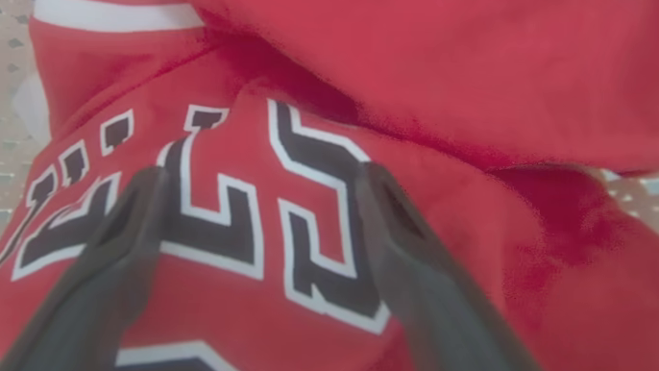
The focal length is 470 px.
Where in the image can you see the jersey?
(232, 238)

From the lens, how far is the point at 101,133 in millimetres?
141

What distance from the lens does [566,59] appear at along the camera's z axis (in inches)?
4.61

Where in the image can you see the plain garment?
(426, 17)

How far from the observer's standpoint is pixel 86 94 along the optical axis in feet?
0.500

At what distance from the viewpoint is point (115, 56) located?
145 millimetres

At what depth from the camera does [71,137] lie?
5.77 inches

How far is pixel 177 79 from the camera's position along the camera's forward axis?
0.467ft

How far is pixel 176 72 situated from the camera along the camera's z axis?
143 mm
